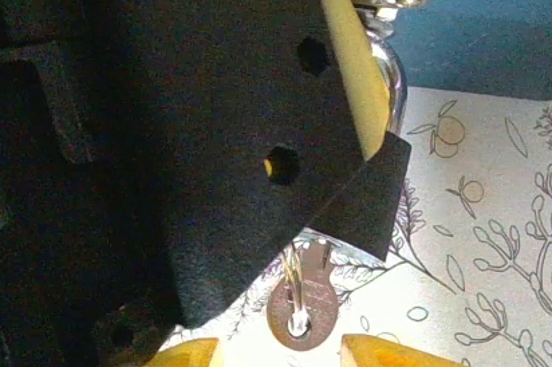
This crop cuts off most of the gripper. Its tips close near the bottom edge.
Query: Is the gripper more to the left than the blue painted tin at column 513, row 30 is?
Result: Yes.
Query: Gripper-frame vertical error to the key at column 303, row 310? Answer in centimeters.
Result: The TCP, moving up or down in the gripper's frame to center on the key at column 303, row 310, needs to go 3 cm down.
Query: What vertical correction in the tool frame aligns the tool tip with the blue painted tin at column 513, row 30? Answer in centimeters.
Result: For the arm to point straight at the blue painted tin at column 513, row 30, its up/down shift in the gripper's own frame is 5 cm up.
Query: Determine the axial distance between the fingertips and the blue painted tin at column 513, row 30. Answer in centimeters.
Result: The approach depth from the fingertips to the blue painted tin at column 513, row 30 is about 5 cm.
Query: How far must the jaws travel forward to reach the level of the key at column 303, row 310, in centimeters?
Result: Only counting the approach direction, the key at column 303, row 310 is forward of the fingertip plane by 5 cm.
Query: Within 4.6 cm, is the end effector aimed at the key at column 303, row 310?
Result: Yes.
